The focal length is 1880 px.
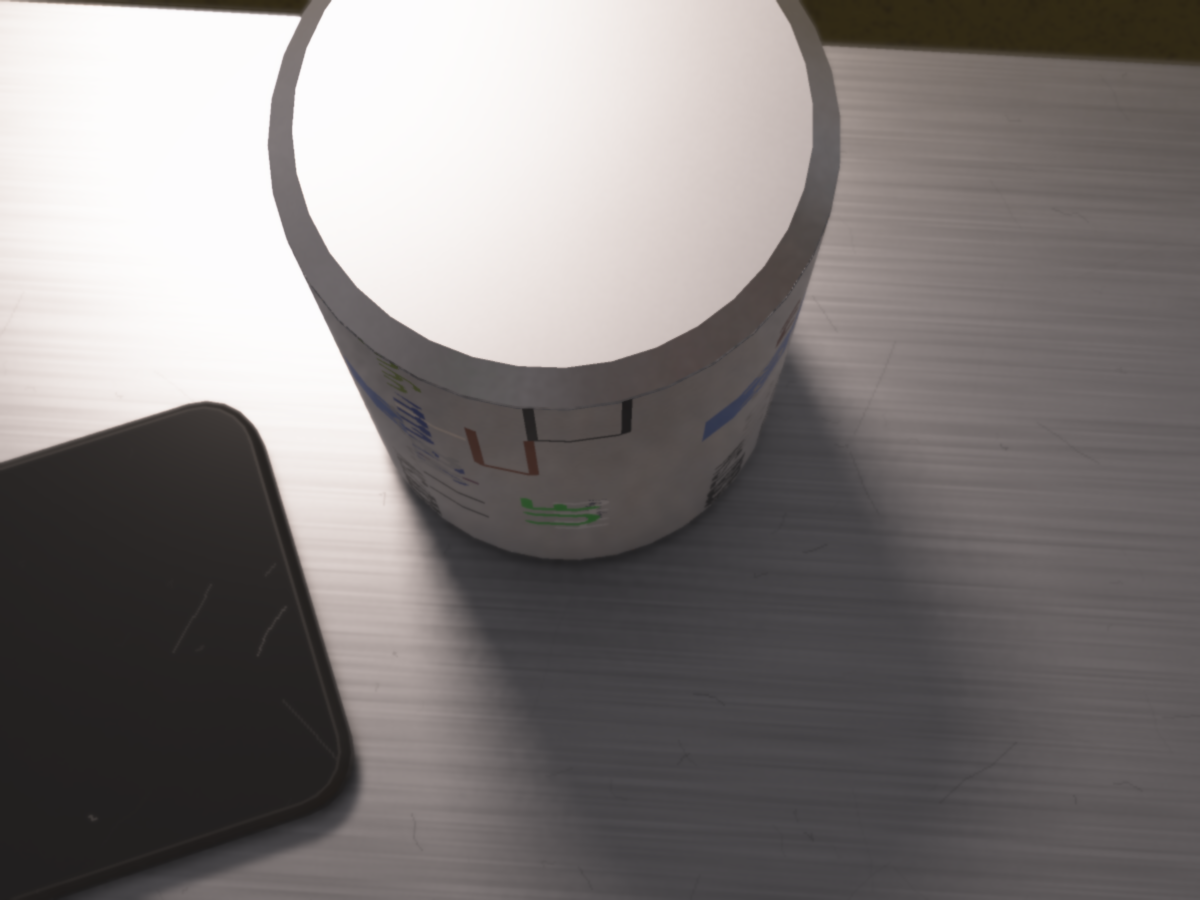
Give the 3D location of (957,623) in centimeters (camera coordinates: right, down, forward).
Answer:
(6.3, 3.1, 33.4)

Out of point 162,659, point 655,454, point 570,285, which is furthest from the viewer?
point 162,659

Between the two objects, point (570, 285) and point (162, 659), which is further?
point (162, 659)

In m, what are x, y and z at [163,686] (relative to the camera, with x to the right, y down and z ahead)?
(-0.075, 0.041, 0.323)

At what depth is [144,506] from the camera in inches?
13.03

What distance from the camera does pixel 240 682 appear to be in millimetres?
323

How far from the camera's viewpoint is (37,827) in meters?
0.318

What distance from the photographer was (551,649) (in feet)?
1.092

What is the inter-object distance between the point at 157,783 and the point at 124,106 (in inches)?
5.08

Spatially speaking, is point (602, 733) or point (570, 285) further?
point (602, 733)

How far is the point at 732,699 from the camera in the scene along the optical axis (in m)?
0.331

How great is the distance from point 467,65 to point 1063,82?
16.0 cm

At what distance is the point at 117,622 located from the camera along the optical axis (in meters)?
0.326

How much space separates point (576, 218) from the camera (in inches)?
9.27

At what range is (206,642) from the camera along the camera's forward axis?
325 millimetres

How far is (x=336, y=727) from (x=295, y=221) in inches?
4.47

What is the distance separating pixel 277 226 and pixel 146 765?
10.2cm
